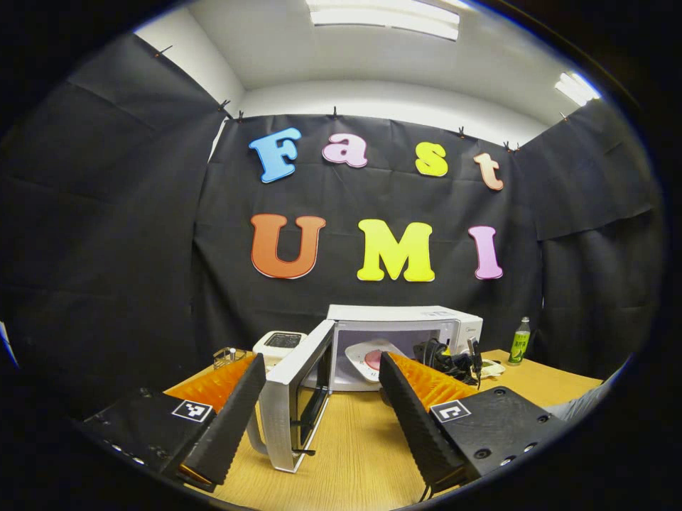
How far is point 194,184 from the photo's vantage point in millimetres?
829

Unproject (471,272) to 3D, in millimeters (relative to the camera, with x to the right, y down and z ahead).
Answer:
(595, 83, 910)

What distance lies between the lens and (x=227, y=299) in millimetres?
862

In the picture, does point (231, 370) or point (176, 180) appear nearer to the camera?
point (231, 370)

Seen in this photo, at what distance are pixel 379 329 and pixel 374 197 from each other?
69.2 cm

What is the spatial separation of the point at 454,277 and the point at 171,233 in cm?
122.0

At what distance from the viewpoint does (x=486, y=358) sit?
0.664 metres

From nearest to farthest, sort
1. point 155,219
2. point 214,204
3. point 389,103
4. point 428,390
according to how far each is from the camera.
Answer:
1. point 428,390
2. point 155,219
3. point 214,204
4. point 389,103

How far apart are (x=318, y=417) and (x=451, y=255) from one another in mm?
874

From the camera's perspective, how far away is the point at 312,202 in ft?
3.150

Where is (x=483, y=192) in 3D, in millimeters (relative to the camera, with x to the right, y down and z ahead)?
(750, -373, 979)

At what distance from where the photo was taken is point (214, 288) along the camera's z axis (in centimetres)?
87.4

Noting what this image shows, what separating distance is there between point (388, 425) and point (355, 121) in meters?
1.423

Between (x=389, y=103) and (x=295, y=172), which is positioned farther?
(x=389, y=103)

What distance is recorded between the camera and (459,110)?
3.929ft

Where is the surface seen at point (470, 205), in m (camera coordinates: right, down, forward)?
(0.639, -0.279, 0.962)

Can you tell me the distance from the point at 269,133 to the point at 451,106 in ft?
4.475

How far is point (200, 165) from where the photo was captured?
84.3 centimetres

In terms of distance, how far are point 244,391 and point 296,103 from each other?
157.8 cm

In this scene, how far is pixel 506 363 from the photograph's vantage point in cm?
57.6

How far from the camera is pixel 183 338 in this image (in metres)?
0.761

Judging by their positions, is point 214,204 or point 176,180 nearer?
point 176,180

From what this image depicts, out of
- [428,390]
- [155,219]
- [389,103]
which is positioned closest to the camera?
[428,390]
